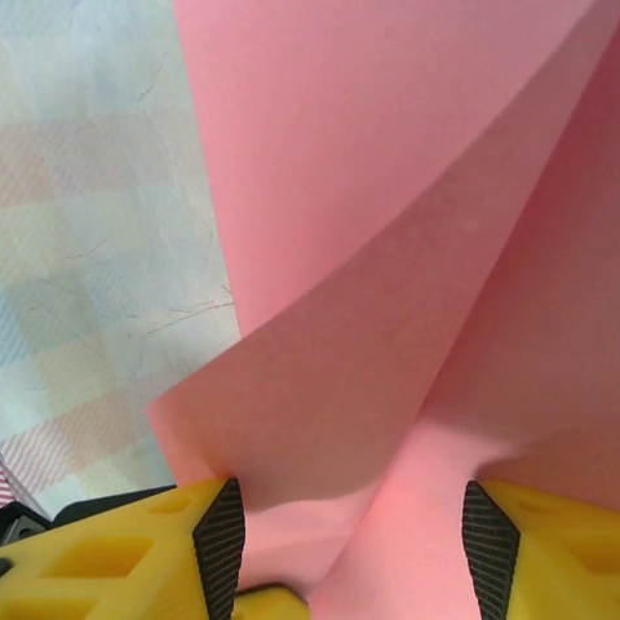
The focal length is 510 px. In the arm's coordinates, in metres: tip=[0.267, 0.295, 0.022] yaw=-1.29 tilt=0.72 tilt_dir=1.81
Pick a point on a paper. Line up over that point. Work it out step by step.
Paper: pixel (457, 194)
Where the gripper would land: (380, 481)
Error right in the picture ~ 0.009 m
Error up in the picture ~ 0.055 m
Picture right, in the arm's axes = (cos(yaw), sin(yaw)) = (cos(-1.29), sin(-1.29)) = (0.277, -0.961)
Picture up, in the arm's axes = (-sin(yaw), cos(yaw)) = (0.961, 0.277)
Move = error right * picture right + error up * picture up = 0.009 * (0.277, -0.961) + 0.055 * (0.961, 0.277) = (0.055, 0.007) m
Target = tip + move = (0.267, 0.295) + (0.055, 0.007) = (0.322, 0.302) m
Length of the move = sqrt(0.055**2 + 0.007**2) = 0.055 m
Already lined up (within 0.02 m)? 0.055 >= 0.02, so no
